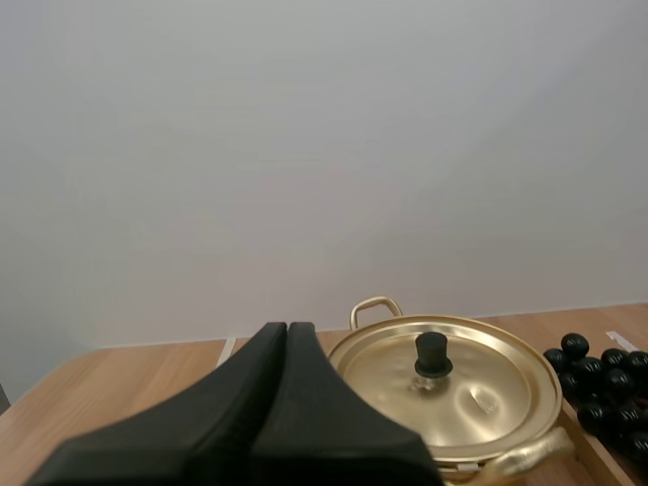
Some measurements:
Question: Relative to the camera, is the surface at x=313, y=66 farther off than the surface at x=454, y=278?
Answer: No.

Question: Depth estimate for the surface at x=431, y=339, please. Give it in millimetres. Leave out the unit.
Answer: 285

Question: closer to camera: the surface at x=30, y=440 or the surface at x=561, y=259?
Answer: surface at x=30, y=440

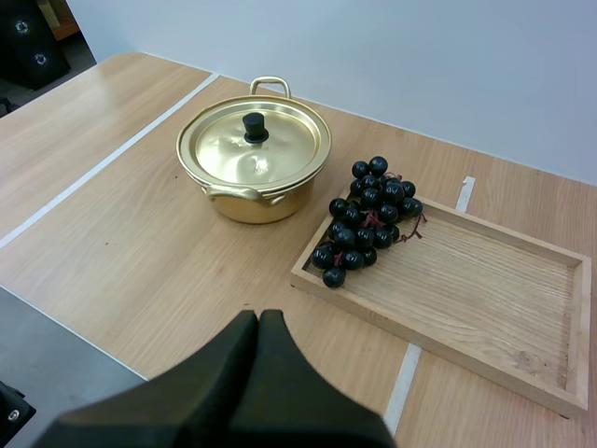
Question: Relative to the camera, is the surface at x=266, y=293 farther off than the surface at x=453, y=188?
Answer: No.

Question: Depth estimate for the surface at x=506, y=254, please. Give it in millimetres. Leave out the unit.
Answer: 381

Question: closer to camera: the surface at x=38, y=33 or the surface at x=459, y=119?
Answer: surface at x=459, y=119

